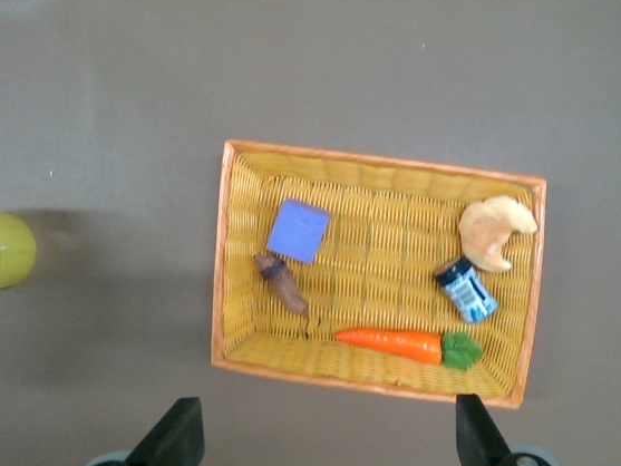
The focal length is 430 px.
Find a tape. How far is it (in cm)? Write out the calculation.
Position in the image: (13, 249)
Endpoints: (18, 217), (18, 283)
Apparent size = 283 - 217 = 66 px
True size ≈ 9.2 cm
Depth = focal length * true size / apparent size = 430 * 9.2 / 66 = 59.9 cm
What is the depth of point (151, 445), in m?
0.12
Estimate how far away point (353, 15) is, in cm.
57.0
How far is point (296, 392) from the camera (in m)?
0.60
